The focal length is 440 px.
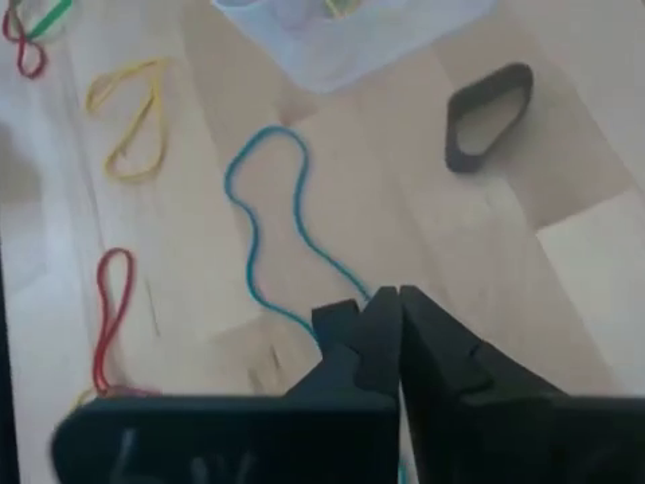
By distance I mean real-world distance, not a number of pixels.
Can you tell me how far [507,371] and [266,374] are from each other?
0.180 meters

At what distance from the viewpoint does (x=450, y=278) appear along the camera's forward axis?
20.2 cm

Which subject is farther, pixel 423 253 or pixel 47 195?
pixel 47 195

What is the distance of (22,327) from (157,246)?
0.116 m

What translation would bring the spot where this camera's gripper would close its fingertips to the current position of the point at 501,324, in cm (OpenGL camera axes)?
(6.1, -1.9, -8.1)

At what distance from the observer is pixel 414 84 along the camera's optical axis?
9.12 inches

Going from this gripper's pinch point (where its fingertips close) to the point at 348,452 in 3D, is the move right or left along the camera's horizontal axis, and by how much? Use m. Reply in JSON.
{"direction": "left", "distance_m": 0.017}

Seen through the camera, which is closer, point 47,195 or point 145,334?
point 145,334

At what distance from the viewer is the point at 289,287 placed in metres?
0.233

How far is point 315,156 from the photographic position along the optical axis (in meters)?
0.245

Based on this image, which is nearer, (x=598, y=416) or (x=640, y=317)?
(x=598, y=416)

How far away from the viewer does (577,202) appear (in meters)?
0.188

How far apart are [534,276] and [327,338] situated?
97 millimetres

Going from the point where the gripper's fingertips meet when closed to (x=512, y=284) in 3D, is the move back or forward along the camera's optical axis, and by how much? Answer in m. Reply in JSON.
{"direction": "forward", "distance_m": 0.083}

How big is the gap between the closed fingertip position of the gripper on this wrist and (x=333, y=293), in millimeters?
116

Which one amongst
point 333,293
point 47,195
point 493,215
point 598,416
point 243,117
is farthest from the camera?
point 47,195

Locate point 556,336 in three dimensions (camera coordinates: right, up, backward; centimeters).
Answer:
(10.1, -4.1, -18.0)

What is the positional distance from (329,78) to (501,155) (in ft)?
0.356

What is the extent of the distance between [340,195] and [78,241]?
18.5 centimetres

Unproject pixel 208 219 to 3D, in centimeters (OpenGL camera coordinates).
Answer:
(-6.7, 1.3, -26.3)

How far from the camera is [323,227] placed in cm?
23.3

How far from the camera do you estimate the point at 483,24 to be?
0.224 metres

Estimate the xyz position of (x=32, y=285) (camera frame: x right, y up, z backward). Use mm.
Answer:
(-195, -29, -308)

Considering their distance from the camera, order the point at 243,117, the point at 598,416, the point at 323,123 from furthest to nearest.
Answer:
the point at 243,117, the point at 323,123, the point at 598,416

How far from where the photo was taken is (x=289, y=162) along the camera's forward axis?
9.87 inches

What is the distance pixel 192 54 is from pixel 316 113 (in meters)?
0.110

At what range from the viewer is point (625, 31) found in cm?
19.5
